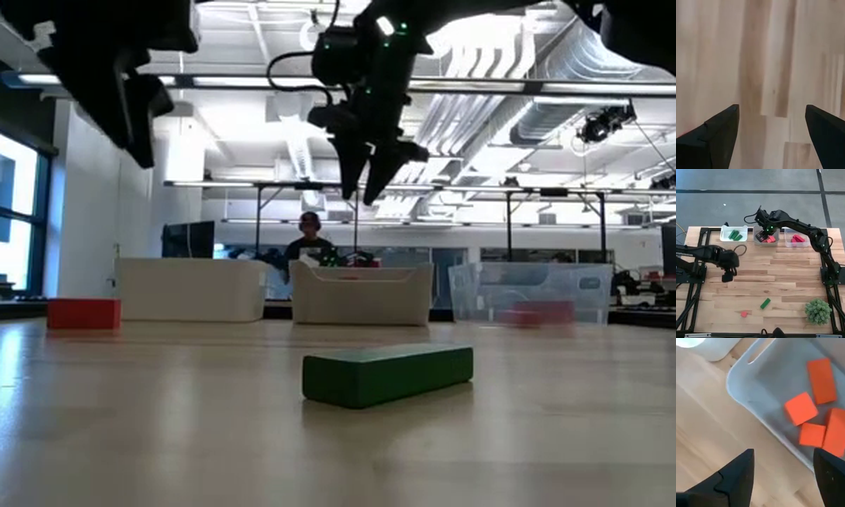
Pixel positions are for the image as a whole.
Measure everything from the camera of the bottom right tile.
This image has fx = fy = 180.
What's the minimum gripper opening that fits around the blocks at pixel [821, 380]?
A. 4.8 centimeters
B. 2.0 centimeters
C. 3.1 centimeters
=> C.
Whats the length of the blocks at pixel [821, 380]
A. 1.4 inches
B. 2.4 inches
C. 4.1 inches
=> B.
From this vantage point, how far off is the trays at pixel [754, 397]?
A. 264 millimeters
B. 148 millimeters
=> A.
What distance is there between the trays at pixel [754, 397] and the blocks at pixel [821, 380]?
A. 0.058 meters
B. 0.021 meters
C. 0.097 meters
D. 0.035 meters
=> C.
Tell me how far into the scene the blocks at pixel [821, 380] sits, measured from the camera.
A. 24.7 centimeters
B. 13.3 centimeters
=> A.
